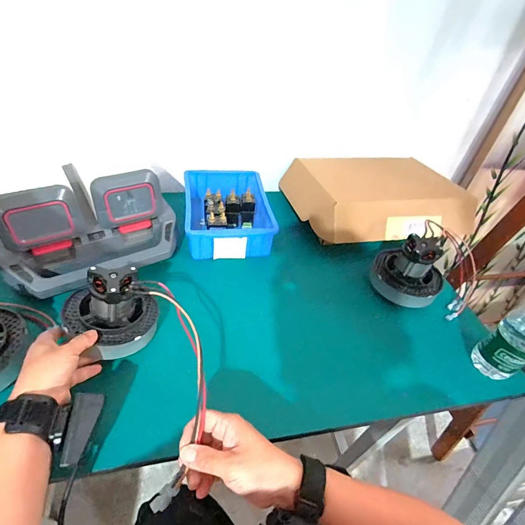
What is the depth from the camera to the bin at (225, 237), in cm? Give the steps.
Opposite edges: (184, 225), (278, 226)
Actual size across the view ≈ 20.6 cm
Size in pixels = sqrt((278 - 184)^2 + (226 - 225)^2) = 94 px
Focal length ≈ 310 px
Distance = focal length * actual size / size in pixels = 310 * 20.6 / 94 = 67.9 cm
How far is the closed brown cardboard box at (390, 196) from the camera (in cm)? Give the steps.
Opposite edges: (287, 199), (476, 199)
Actual size across the view ≈ 45.7 cm
Size in pixels = 476 - 287 = 189 px
Distance = focal length * actual size / size in pixels = 310 * 45.7 / 189 = 75.0 cm
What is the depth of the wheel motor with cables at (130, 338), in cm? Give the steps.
Opposite edges: (88, 272), (185, 473)
Actual size across the view ≈ 28.3 cm
Size in pixels = sqrt((185 - 88)^2 + (473 - 272)^2) = 223 px
Distance = focal length * actual size / size in pixels = 310 * 28.3 / 223 = 39.3 cm
